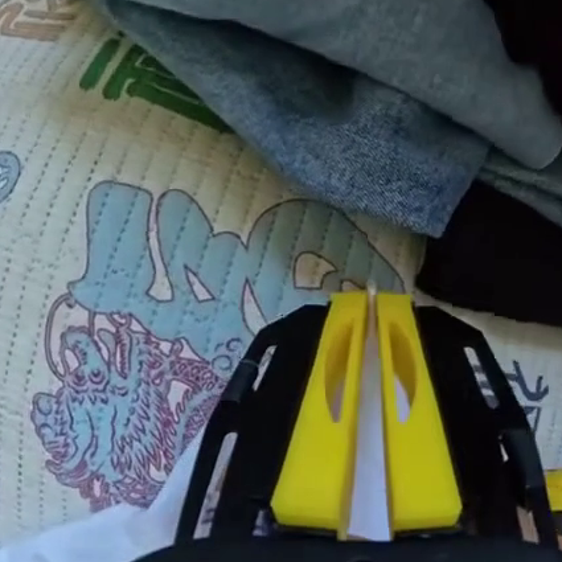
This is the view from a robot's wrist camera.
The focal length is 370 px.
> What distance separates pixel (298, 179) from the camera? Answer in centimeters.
15.0 cm
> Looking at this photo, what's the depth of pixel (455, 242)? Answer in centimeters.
18.1 cm
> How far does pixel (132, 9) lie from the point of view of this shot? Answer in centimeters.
16.0 cm
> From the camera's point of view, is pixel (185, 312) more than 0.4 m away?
No
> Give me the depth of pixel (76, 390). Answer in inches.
6.6 in
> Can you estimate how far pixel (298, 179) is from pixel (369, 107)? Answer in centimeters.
4.3 cm
